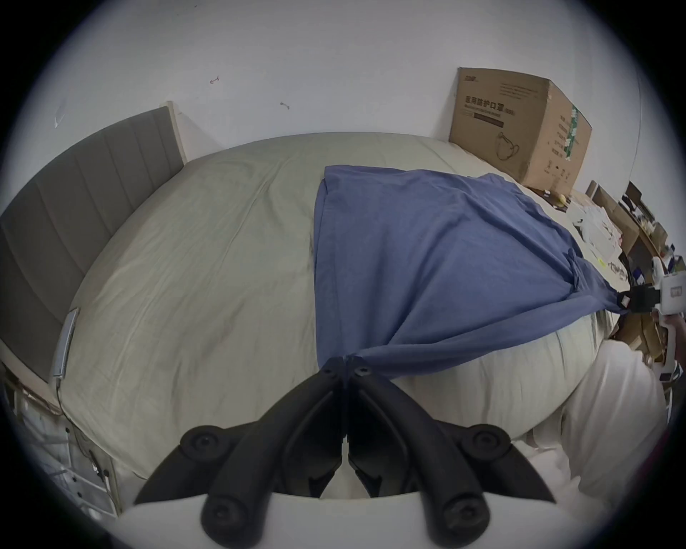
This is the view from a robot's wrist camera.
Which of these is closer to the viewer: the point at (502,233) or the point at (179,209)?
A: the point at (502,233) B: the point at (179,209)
A
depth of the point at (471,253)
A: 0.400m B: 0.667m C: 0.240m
C
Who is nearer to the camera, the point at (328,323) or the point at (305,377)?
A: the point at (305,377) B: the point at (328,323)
A
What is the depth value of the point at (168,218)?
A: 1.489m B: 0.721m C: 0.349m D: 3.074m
C
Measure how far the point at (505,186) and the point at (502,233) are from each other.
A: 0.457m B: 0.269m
B
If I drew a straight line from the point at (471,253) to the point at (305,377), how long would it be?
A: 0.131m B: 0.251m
B
